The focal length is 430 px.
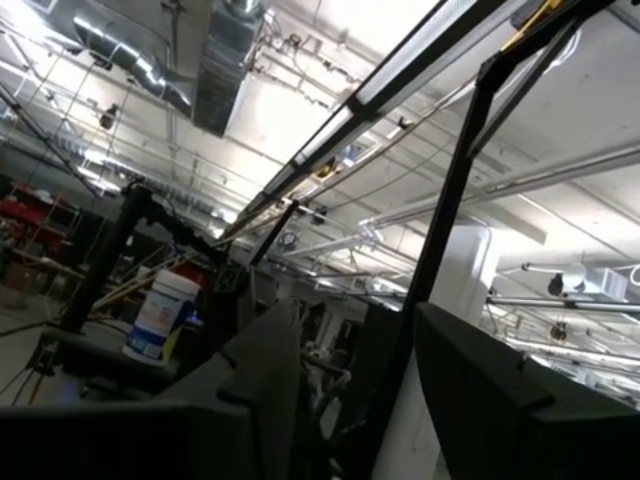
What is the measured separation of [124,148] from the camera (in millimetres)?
4707

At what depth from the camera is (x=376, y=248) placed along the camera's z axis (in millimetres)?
4724

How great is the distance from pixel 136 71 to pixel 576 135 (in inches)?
119.93

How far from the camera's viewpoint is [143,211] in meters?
1.07

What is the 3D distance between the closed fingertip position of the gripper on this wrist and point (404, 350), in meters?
0.69

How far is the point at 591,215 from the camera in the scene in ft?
10.44

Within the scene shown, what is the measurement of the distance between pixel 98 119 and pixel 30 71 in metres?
0.69

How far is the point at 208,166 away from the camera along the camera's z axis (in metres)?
4.79

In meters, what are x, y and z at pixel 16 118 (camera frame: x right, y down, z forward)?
(-3.148, -1.266, 4.466)

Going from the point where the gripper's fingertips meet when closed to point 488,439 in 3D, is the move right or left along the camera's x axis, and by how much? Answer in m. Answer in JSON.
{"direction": "right", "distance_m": 0.017}

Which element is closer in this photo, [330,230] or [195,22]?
[195,22]

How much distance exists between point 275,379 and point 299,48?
2.93 m

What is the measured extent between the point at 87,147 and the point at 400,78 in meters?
3.91

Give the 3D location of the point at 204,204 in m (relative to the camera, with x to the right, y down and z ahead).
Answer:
(-1.296, -0.397, 4.869)

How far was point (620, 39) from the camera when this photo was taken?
6.340 ft

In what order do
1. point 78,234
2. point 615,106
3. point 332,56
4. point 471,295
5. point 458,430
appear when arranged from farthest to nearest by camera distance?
point 78,234
point 471,295
point 332,56
point 615,106
point 458,430

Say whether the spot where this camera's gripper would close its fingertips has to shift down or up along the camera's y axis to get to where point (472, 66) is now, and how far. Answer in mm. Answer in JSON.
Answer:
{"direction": "up", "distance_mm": 940}

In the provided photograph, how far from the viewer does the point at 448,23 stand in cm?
187.3

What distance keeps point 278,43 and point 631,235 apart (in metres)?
2.91

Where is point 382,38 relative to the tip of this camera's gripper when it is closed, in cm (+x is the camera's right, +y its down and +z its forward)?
(34.6, -118.4, 237.8)

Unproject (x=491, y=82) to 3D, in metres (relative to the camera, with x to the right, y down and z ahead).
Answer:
(0.341, -0.314, 0.855)

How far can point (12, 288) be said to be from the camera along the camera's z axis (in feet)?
11.97

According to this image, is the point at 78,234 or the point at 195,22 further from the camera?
the point at 78,234

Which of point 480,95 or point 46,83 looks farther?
point 46,83

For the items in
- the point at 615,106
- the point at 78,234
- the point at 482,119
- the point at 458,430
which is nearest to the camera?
the point at 458,430

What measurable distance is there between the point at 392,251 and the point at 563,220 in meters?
1.72

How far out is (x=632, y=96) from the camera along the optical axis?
84.98 inches
